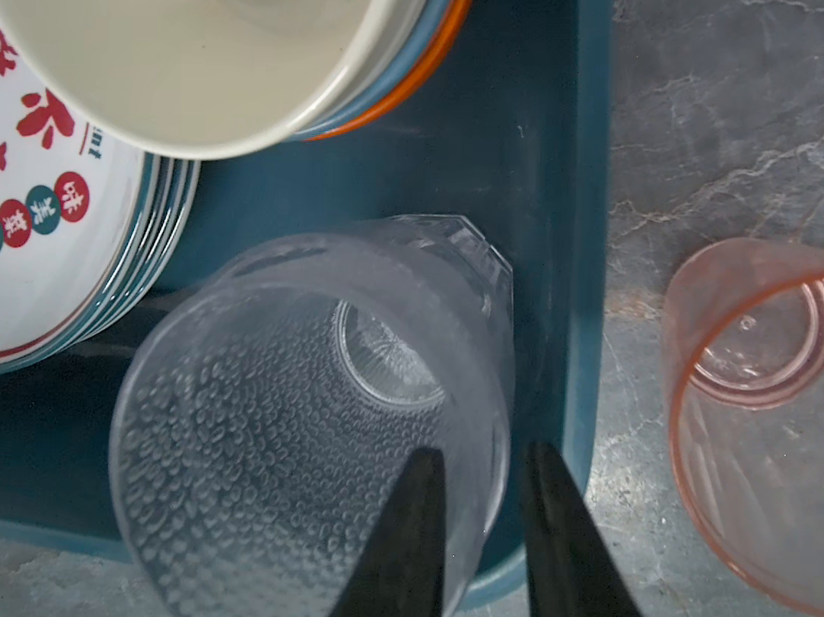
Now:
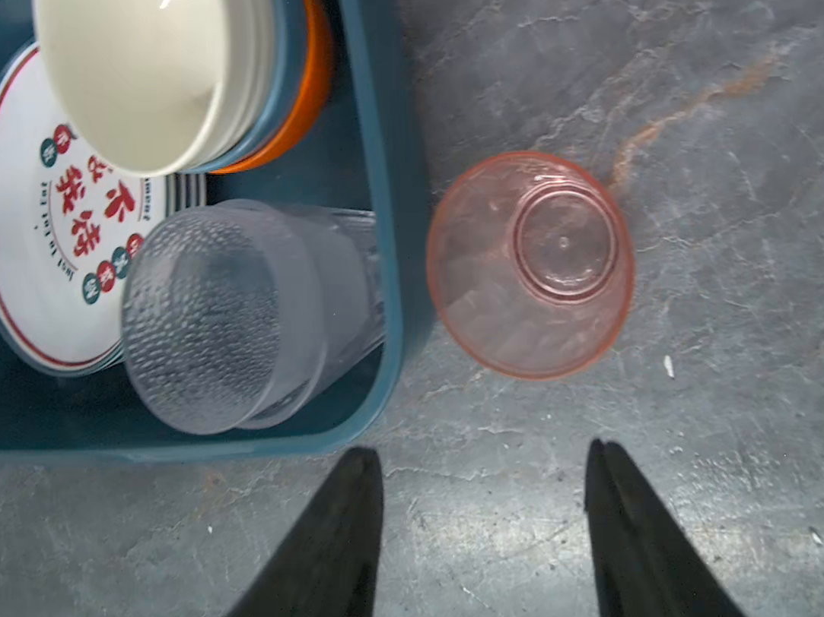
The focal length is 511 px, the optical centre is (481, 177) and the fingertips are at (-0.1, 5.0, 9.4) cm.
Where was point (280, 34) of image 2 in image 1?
out of view
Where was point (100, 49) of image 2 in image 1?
out of view
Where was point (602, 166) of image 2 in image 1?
[819, 232]
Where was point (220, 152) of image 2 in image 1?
[306, 128]
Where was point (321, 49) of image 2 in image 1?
out of view
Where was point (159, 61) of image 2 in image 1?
out of view
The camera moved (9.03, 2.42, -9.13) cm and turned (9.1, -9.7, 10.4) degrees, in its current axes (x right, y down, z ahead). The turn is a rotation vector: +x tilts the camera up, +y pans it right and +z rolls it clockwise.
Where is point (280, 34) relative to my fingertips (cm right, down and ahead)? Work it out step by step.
In image 1: out of view, so can't triangulate
Depth: about 21.0 cm
Right of the camera: about -8.3 cm
Down from the camera: about -5.5 cm
Offset = (right, down, depth) - fingertips = (-8.3, -5.5, 21.0) - (-0.1, 5.0, 9.4) = (-8.2, -10.5, 11.6) cm
Between the fingers? no
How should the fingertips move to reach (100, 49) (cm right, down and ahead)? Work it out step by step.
In image 1: out of view, so can't triangulate
Depth: about 23.7 cm
Right of the camera: about -17.7 cm
Down from the camera: about -5.6 cm
Offset = (right, down, depth) - fingertips = (-17.7, -5.6, 23.7) - (-0.1, 5.0, 9.4) = (-17.6, -10.6, 14.3) cm
Between the fingers? no
